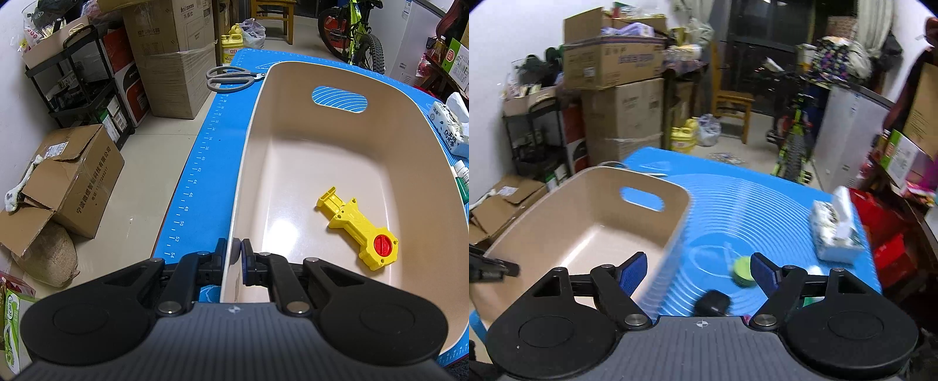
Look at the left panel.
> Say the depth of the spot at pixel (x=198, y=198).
269 mm from the camera.
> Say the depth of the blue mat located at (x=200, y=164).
300 mm from the camera.
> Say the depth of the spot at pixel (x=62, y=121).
770 mm from the camera.
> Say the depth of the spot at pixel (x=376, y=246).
200 mm from the camera.
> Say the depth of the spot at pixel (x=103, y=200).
768 mm from the camera.
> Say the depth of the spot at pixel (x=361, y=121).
270 mm from the camera.
